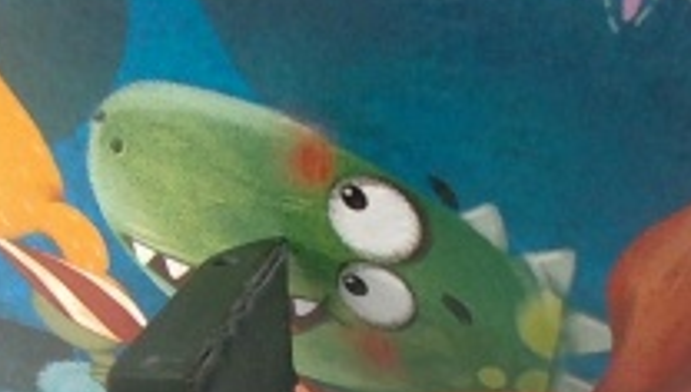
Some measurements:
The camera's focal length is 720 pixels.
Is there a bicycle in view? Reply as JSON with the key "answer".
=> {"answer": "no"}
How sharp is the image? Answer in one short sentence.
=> The image is soft and slightly blurry.
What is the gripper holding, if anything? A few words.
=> Nothing visible
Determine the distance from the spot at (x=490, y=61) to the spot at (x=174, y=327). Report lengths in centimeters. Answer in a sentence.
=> I'd say 4.2 cm.
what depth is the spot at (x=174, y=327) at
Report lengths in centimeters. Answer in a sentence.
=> The depth is 7.7 cm.
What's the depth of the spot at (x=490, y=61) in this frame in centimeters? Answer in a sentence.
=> Its depth is about 7.1 cm.
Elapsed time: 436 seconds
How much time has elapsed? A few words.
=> 436 seconds
